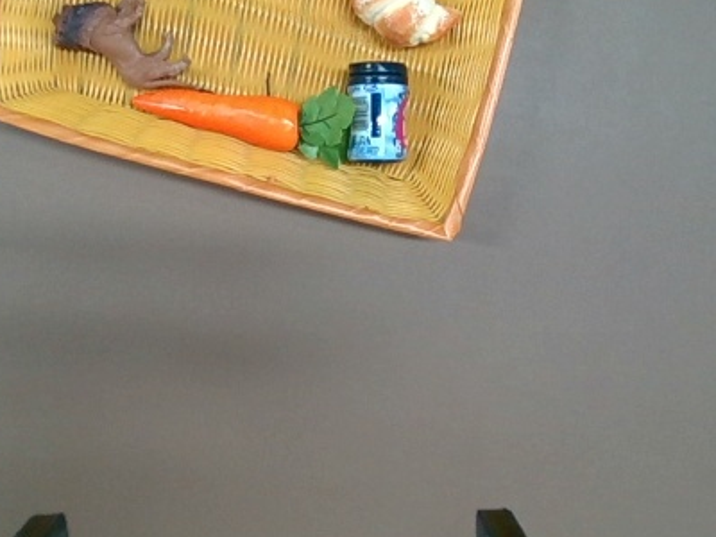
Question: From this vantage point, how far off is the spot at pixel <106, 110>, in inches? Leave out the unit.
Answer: 22.1

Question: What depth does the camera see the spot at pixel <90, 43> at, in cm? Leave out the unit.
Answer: 54.3

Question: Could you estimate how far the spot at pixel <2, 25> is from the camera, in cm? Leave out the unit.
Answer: 50.7

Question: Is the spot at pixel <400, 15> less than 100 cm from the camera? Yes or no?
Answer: Yes.

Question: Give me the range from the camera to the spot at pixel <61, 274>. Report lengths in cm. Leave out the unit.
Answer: 59.7

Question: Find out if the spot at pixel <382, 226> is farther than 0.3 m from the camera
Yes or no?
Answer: Yes.

